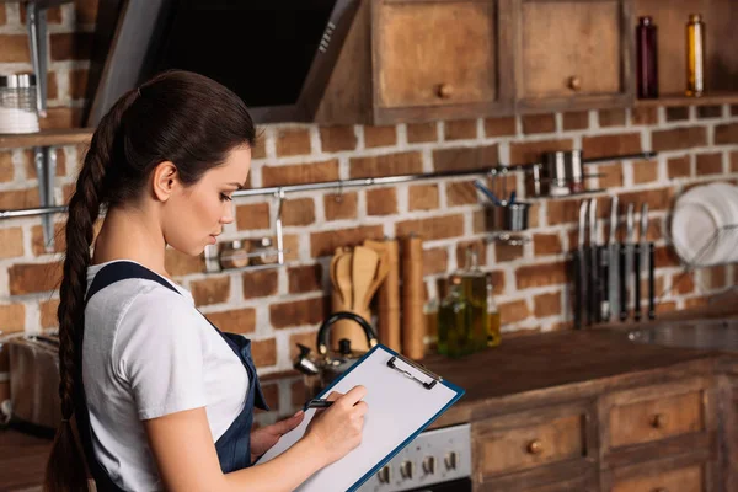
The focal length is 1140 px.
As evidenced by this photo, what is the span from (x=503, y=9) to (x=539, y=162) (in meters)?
0.68

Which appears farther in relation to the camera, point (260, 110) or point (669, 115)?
point (669, 115)

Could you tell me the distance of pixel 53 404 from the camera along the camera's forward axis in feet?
8.62

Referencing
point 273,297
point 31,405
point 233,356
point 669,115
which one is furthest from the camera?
point 669,115

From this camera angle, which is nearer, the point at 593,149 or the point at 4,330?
the point at 4,330

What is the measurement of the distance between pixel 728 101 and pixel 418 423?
2.31 meters

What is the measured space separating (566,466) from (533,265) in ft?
2.87

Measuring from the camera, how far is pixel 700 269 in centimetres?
405

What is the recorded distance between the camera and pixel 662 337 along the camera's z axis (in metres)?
3.82

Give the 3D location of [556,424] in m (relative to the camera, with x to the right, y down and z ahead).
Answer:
(0.50, 0.47, 3.02)

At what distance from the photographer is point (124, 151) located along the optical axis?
5.32ft

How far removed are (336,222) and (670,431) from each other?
113 centimetres

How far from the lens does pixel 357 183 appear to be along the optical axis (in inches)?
131

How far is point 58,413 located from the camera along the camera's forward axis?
261 cm

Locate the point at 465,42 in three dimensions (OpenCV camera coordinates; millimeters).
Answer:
(265, -559, 3121)

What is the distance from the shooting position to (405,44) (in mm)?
3014

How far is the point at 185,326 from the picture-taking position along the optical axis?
1.52 metres

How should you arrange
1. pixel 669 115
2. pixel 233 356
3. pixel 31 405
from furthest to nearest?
pixel 669 115 → pixel 31 405 → pixel 233 356

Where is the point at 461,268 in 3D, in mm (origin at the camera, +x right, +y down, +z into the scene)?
(294, 72, 3594)

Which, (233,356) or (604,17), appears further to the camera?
(604,17)

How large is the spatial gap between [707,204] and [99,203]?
2.75 meters

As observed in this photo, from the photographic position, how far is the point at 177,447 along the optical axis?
1511mm

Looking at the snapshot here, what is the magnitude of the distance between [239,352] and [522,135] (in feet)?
6.93
